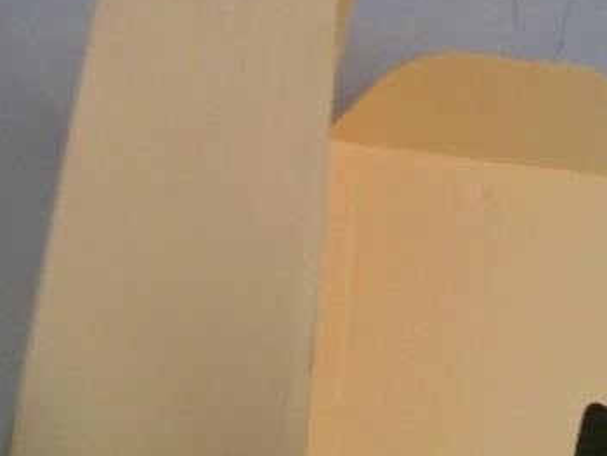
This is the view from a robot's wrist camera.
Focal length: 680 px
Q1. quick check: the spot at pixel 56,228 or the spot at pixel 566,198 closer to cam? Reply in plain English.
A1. The spot at pixel 56,228.

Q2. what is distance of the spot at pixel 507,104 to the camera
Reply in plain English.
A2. It's about 20.1 centimeters away.

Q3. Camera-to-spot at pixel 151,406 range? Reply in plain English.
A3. Maybe 9.0 centimeters.

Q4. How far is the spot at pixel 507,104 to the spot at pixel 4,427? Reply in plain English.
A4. Close to 16.7 centimeters.

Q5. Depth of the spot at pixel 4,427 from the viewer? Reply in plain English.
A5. About 18.2 centimeters from the camera.

